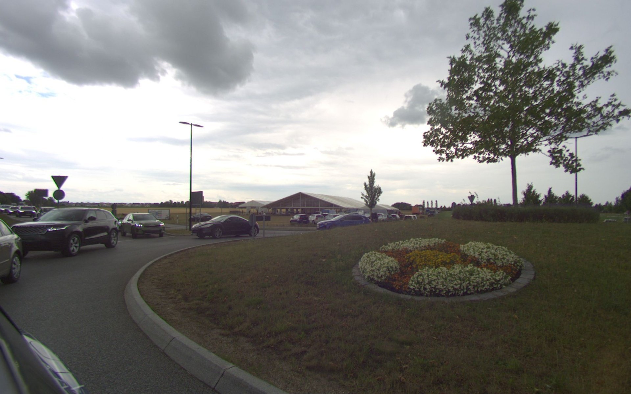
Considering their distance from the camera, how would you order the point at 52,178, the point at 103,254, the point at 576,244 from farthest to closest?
the point at 52,178 → the point at 103,254 → the point at 576,244

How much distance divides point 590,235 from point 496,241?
2.31 m

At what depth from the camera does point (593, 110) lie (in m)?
9.89

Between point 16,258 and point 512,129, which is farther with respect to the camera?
point 512,129

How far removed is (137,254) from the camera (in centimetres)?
1204

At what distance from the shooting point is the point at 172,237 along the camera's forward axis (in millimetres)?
21596

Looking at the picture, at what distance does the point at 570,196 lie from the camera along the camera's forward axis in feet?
200

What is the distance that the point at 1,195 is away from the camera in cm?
2653

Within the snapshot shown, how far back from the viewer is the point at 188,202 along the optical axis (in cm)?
2593

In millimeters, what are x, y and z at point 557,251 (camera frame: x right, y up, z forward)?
(4324, -945, 5752)

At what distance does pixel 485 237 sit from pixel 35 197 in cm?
3255

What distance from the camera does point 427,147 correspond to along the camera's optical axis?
11.9m

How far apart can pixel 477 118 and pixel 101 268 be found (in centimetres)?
1297

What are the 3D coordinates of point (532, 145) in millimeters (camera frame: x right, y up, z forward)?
(7657, 1695, 11302)

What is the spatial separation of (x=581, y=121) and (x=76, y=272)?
1477cm

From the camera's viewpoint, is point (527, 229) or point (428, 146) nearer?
point (527, 229)

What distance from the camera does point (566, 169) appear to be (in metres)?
9.64

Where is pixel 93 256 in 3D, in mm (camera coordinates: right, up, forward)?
(-7586, -2063, 11480)

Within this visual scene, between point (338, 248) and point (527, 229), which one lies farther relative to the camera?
point (527, 229)

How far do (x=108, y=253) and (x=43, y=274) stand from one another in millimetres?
4622

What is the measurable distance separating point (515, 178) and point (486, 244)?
6840 millimetres

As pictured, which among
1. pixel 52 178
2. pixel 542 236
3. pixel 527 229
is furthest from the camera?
pixel 52 178

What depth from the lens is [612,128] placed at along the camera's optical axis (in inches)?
390
